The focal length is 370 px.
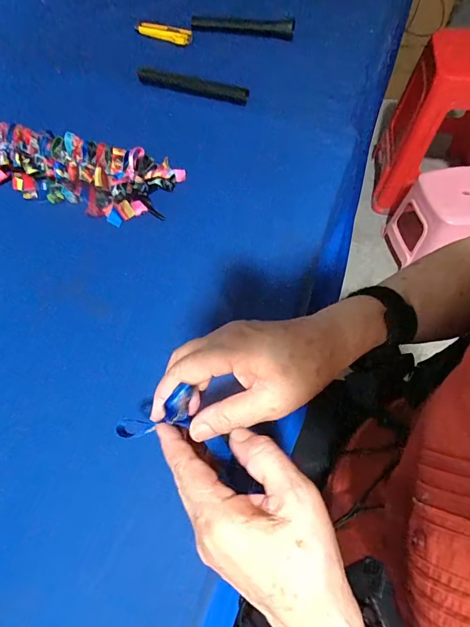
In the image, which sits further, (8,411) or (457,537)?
(8,411)

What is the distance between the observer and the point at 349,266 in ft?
4.569

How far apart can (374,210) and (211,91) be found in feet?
3.280

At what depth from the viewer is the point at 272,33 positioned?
0.805 meters

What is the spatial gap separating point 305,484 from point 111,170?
51.8 cm

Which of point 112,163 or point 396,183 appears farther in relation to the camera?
point 396,183

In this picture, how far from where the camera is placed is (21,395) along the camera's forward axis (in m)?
0.492

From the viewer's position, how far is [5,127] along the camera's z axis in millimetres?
608

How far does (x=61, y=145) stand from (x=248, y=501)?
0.588m

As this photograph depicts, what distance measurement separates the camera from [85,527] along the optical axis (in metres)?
0.449

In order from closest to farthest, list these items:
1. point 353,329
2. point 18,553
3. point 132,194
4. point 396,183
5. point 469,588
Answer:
point 469,588 → point 353,329 → point 18,553 → point 132,194 → point 396,183

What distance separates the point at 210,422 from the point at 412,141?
5.641 ft

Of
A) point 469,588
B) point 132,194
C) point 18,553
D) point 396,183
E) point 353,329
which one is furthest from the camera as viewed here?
point 396,183

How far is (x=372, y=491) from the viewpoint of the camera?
0.368m

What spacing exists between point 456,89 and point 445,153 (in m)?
0.512

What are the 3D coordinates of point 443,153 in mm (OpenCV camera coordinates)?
(937, -716, 1652)

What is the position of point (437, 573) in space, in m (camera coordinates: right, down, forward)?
(0.116, 0.149, 0.211)

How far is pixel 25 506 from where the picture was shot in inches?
16.97

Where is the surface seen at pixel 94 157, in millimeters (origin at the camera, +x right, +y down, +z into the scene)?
(-220, -244, 575)

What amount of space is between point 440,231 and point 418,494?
110.7 cm

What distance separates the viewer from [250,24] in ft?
2.588

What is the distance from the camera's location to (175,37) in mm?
789
